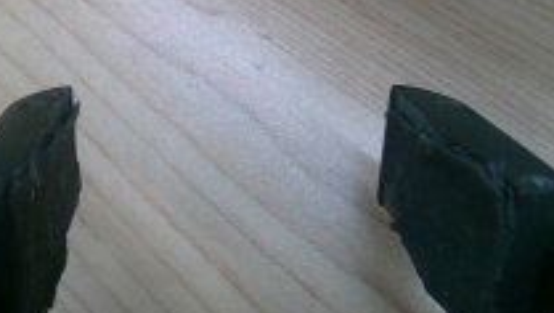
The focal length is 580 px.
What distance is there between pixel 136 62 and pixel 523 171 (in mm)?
91

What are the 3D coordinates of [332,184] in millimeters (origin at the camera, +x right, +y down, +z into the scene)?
(11, 6, 127)

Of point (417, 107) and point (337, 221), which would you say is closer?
point (417, 107)

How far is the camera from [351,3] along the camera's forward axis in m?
0.137

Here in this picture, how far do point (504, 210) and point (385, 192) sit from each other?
1.75 inches

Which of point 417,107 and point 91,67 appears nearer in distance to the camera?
point 417,107

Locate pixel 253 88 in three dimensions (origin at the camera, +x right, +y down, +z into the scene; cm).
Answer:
(-0.6, -1.6, 13.3)

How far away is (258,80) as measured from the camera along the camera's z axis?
5.25 inches

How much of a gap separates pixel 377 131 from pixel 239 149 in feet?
0.098

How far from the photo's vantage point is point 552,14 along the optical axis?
135 millimetres

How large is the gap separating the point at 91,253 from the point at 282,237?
4.2 centimetres

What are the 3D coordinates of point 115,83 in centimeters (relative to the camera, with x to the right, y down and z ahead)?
(-3.9, -1.7, 13.4)

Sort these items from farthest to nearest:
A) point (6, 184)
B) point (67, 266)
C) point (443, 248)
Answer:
point (67, 266) → point (443, 248) → point (6, 184)

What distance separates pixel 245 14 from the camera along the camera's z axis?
0.138m

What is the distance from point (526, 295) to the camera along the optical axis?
3.05 inches

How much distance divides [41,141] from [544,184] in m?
0.063

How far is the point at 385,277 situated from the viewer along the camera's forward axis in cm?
12.2

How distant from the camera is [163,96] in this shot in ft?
0.436

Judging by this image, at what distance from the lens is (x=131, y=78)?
134 mm

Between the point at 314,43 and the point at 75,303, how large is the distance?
3.10 inches

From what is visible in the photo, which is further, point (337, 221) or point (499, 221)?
point (337, 221)

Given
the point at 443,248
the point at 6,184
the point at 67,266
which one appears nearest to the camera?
the point at 6,184

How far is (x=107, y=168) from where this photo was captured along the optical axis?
12.9cm
